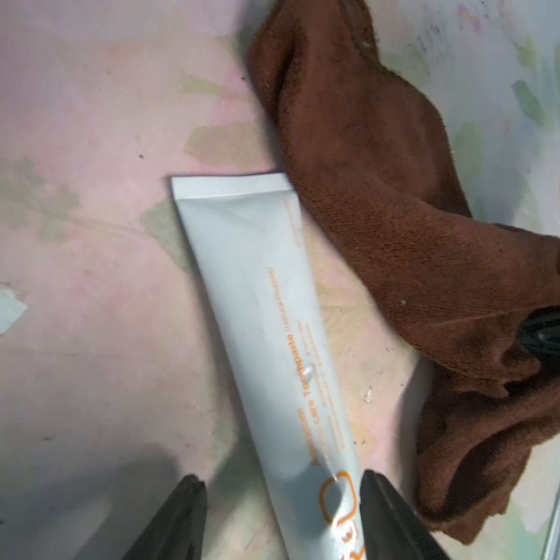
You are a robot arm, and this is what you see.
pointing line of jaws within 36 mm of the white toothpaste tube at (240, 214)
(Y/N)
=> N
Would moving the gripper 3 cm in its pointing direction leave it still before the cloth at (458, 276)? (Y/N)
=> Y
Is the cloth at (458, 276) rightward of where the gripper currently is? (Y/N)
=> Y
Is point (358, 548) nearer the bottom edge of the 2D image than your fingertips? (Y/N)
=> Y
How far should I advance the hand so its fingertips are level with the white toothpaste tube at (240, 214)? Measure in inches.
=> 2.0
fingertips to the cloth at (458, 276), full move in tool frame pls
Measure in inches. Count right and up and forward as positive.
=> 2.8, 1.4, 2.1
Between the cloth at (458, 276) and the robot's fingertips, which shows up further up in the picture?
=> the cloth at (458, 276)
